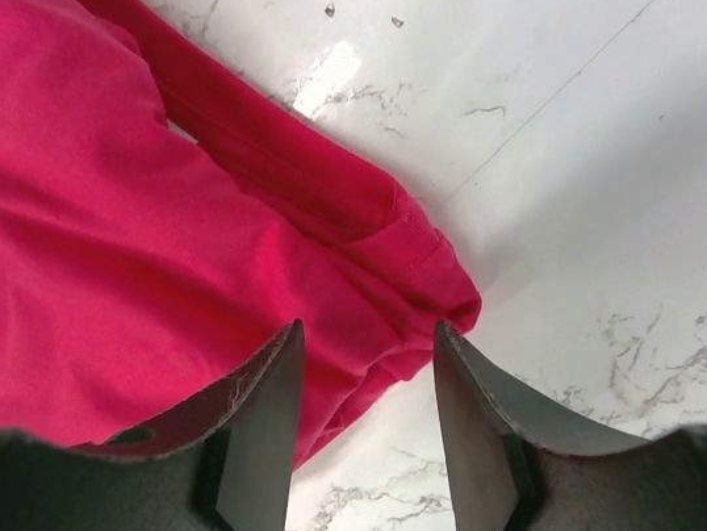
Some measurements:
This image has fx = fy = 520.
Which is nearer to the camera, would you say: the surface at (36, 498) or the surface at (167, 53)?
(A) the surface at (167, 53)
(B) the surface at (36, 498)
B
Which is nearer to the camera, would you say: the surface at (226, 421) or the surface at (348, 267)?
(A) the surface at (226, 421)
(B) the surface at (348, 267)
A
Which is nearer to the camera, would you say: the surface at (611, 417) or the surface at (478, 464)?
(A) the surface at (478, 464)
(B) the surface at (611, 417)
A
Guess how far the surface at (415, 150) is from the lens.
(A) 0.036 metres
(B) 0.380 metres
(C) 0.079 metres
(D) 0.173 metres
D
